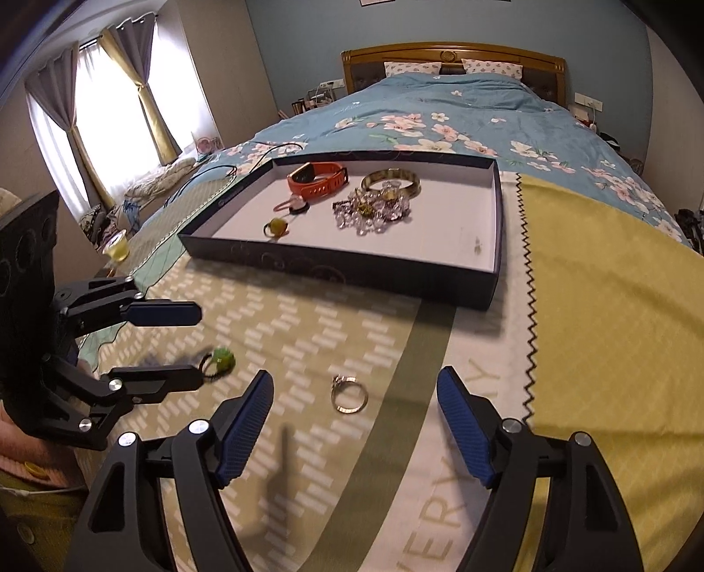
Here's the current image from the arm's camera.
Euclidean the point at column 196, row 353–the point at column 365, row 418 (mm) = 131
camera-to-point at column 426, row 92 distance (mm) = 1051
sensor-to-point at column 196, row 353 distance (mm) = 171
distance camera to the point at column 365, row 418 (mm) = 125
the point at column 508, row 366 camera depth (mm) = 125
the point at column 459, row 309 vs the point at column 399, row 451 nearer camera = point at column 399, row 451
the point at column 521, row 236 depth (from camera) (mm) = 187
